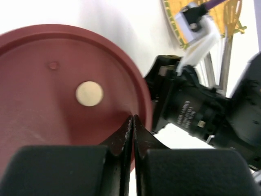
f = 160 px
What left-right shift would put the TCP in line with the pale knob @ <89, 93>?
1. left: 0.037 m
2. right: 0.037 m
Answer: 1
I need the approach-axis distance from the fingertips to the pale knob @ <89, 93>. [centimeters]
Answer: 1.4 cm
